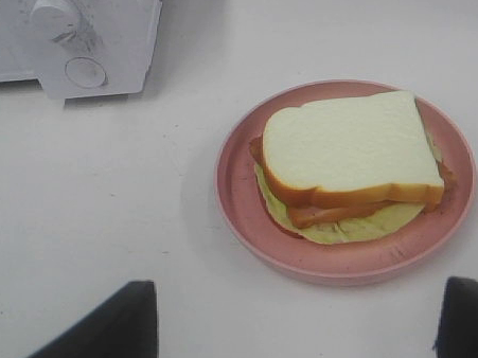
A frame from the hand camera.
| the sandwich at x=349, y=158 approach depth from the jaw tips | 11in. |
| required lateral move for the sandwich at x=349, y=158 | Right. |
